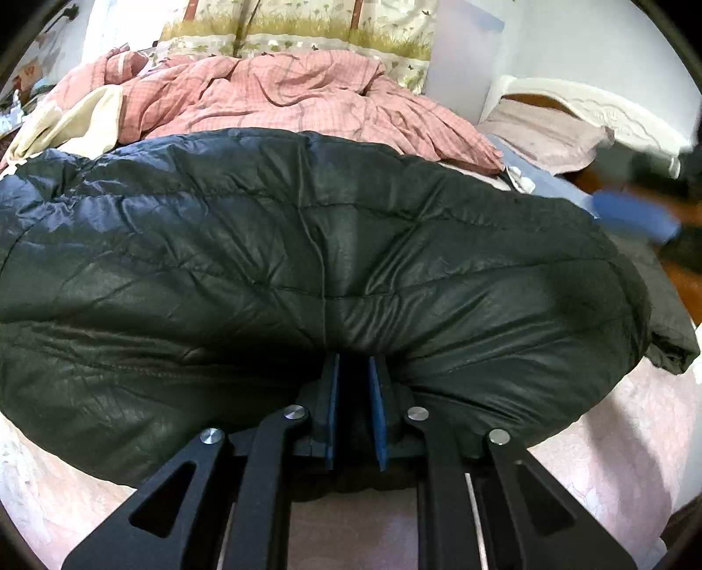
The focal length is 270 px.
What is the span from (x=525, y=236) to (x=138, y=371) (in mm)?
215

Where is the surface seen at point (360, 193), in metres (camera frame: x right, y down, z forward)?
(0.007, -0.051, 0.133)

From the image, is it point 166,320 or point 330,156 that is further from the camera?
point 330,156

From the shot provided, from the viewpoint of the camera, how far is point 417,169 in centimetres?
15.5

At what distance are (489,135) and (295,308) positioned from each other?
0.91 meters

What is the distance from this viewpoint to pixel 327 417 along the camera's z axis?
7.2 cm

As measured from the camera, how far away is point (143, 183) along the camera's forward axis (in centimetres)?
10.2

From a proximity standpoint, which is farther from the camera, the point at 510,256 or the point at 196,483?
the point at 510,256

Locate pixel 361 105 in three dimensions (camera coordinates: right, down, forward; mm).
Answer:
(28, -391, 465)

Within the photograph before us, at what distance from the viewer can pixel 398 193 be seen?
143 mm

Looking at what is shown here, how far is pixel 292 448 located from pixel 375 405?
3.1 cm

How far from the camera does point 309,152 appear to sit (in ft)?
0.43

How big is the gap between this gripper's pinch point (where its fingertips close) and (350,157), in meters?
0.11

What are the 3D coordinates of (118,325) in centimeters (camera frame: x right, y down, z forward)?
(-9.1, 1.3, 7.7)

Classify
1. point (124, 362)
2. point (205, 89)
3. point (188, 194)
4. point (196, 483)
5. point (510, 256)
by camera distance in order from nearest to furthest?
point (196, 483) < point (124, 362) < point (188, 194) < point (510, 256) < point (205, 89)

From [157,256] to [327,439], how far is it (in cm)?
9.8

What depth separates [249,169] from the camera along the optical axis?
11.8 cm

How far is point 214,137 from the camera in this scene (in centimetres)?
12.7

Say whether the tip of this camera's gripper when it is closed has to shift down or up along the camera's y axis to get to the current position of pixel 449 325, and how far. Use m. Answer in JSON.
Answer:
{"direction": "up", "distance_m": 0.020}

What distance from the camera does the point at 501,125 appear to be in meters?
0.70

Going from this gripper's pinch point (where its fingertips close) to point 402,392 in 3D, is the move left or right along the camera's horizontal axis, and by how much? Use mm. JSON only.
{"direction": "right", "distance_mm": 19}

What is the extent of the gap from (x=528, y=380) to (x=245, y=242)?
14.3cm

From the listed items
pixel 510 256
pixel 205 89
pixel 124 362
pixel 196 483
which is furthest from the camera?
pixel 205 89

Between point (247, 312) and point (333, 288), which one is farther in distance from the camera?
point (333, 288)

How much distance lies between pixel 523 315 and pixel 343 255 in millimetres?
94

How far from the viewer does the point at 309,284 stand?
0.384 feet

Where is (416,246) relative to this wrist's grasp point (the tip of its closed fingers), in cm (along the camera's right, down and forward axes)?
(3.5, -5.8, 0.4)
